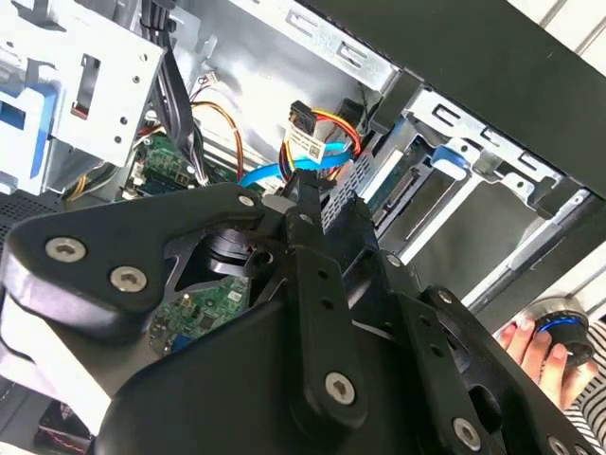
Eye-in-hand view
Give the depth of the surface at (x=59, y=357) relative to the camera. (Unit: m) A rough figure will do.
0.06

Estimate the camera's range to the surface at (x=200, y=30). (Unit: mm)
242

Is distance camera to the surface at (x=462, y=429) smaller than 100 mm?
yes

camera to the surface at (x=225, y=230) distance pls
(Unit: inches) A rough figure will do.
4

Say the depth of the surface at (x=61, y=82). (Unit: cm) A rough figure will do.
16

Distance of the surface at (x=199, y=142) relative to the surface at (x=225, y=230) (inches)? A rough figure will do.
7

